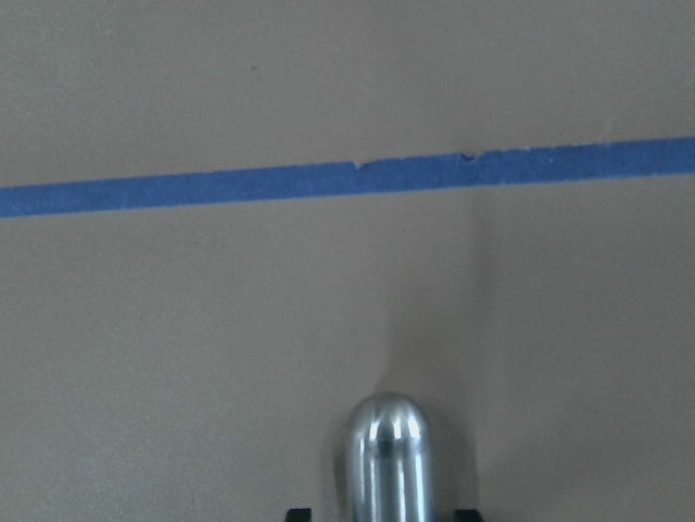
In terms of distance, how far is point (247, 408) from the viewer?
16.5cm

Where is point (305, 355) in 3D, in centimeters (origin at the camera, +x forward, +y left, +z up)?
(16.0, 1.3, -2.9)

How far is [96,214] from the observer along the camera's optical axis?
0.540 feet

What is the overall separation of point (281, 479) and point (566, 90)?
0.147m

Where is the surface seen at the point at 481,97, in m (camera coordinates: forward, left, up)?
(0.144, -0.038, 0.047)

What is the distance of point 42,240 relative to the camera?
16.8cm

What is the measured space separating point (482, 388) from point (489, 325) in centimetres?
2.0

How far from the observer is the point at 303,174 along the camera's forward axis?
0.154 meters

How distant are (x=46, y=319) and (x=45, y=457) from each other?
0.166 ft

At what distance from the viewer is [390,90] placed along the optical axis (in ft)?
0.483

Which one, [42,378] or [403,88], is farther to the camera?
[42,378]

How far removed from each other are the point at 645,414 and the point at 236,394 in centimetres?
12.5

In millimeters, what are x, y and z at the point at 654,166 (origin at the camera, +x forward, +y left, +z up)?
(140, -85, 27)

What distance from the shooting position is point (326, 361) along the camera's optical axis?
15.9 centimetres

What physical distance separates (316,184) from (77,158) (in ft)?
0.260

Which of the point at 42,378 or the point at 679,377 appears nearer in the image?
the point at 679,377

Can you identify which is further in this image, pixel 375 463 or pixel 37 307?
pixel 37 307

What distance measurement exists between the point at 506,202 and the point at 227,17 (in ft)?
0.326

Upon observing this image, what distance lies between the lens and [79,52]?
0.159 metres

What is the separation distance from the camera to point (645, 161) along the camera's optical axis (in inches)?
5.50

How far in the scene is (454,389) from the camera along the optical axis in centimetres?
15.4
